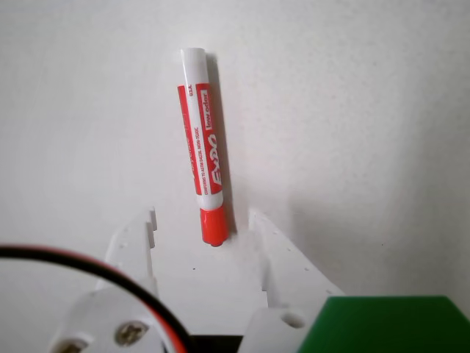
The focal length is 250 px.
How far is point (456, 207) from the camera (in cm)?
13.8
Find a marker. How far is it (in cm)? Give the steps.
Pixel: (194, 91)
Edge pixels: (188, 49), (216, 246)
Size in pixels = √((216 - 188)² + (246 - 49)²) = 199 px
Real size ≈ 11.7 cm
Depth = focal length × real size / size in pixels = 250 × 11.7 / 199 = 14.7 cm
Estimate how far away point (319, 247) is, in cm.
16.5
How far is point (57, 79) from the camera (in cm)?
17.5
